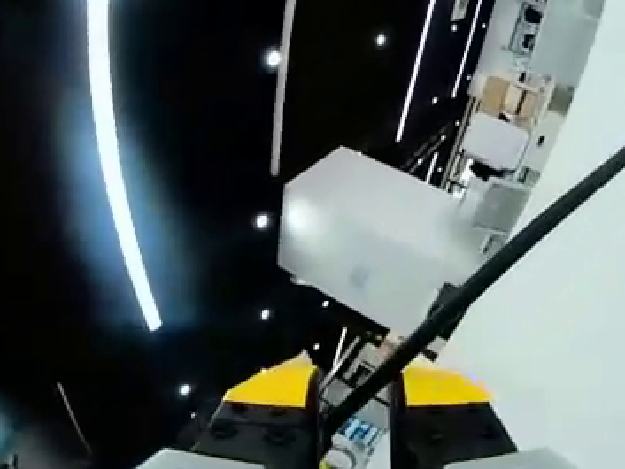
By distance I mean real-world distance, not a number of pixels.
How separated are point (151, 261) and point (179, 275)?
1.259ft

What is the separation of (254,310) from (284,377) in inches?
170.58

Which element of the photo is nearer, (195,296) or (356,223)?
(356,223)

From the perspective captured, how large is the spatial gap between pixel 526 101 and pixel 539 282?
2735mm

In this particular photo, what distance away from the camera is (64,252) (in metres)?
2.192

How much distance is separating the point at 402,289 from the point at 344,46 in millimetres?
2477

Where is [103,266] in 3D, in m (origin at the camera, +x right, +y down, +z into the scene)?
(-1.583, 0.285, 2.516)

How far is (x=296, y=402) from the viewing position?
88 millimetres

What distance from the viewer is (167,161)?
8.688ft

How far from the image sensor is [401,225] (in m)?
3.101

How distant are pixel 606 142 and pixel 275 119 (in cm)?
292.0

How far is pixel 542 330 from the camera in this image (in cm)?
33.6

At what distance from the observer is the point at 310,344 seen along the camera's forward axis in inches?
199.69

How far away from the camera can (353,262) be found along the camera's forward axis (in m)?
3.351

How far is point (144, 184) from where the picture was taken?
2.581 metres

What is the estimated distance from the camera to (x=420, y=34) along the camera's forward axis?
4.502 m

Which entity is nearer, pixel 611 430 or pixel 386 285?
pixel 611 430

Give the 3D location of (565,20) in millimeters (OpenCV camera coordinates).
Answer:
(896, -744, 939)

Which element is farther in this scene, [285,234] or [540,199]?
[285,234]

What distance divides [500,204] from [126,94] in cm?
260.6

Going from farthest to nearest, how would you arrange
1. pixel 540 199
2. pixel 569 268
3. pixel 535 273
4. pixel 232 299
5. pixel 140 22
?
pixel 232 299 > pixel 140 22 > pixel 540 199 > pixel 535 273 > pixel 569 268

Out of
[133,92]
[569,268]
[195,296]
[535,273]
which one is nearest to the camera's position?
[569,268]

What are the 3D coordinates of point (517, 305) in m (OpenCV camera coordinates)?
(0.310, 0.119, 0.507)
